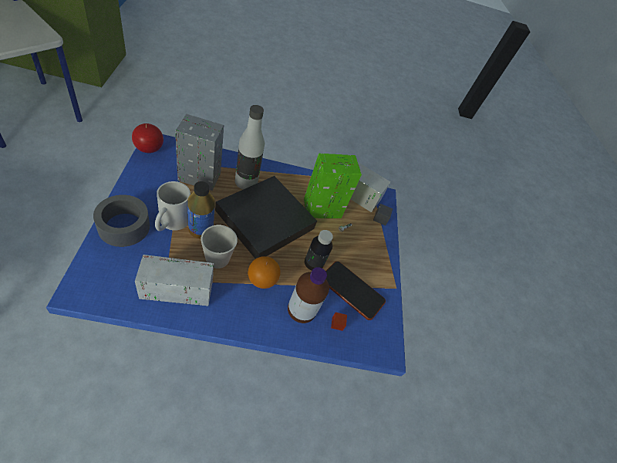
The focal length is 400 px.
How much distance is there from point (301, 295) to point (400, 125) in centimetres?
233.3

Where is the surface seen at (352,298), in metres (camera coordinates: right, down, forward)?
(0.099, 0.151, 0.894)

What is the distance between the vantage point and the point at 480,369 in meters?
1.808

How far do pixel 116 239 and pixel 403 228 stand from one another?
168.0 cm

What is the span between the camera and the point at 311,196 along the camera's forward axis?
0.975 metres

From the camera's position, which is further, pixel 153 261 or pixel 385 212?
pixel 385 212

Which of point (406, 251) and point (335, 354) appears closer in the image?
point (335, 354)

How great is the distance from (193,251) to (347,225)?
1.268 feet

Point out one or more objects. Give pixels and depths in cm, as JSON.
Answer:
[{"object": "box", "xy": [174, 280], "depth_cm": 75.3}, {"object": "cube", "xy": [382, 214], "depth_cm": 103.4}, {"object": "phone", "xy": [354, 291], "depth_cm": 90.7}]

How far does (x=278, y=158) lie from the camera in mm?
2334

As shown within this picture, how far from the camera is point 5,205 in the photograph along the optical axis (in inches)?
69.31

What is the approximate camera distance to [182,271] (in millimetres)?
768

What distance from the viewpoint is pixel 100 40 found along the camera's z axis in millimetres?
2218

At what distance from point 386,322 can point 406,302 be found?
1.096 meters

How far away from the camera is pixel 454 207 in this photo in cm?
242.8

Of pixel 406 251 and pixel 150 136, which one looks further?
pixel 406 251

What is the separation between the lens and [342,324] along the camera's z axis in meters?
0.831

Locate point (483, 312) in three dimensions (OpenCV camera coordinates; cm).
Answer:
(88.6, 40.9, 200.4)
